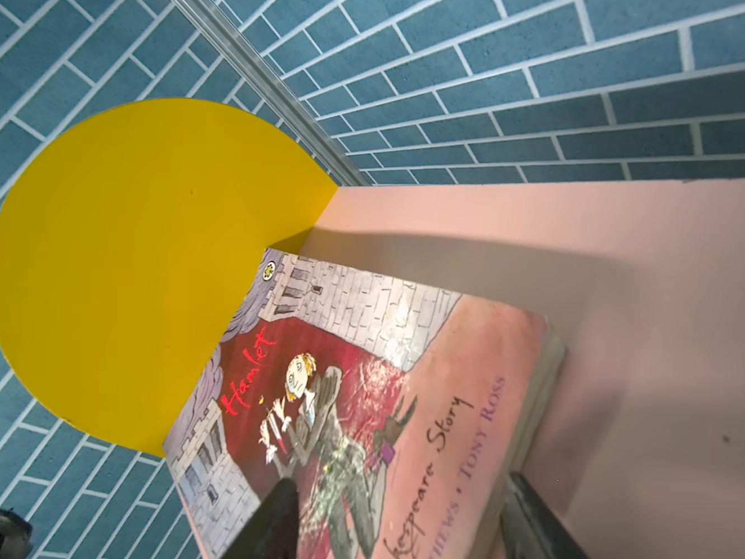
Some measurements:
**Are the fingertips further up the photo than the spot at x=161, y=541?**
yes

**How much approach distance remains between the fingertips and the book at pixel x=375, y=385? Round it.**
5cm

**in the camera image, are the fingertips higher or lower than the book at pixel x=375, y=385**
lower

